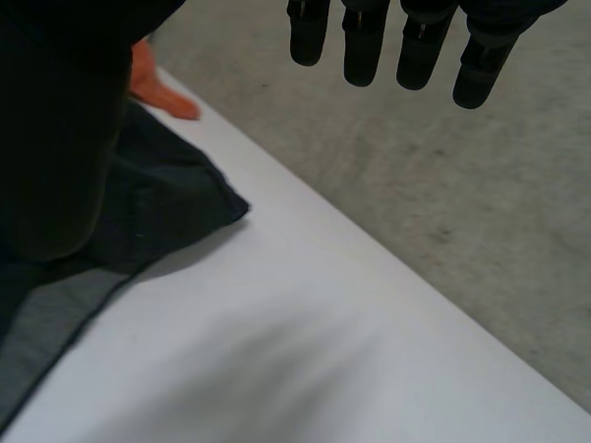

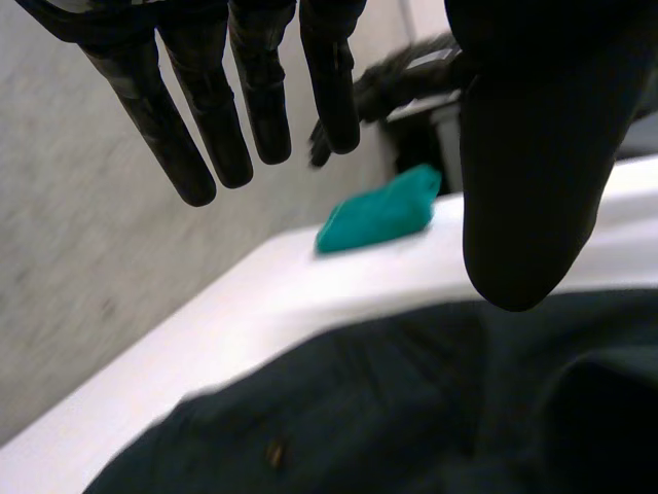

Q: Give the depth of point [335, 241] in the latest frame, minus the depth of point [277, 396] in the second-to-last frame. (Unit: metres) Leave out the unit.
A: 0.433
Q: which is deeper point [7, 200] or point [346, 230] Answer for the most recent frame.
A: point [346, 230]
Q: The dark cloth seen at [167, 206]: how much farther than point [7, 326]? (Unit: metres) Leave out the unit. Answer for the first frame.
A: 0.094
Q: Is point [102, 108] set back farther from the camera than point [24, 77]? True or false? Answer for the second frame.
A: True
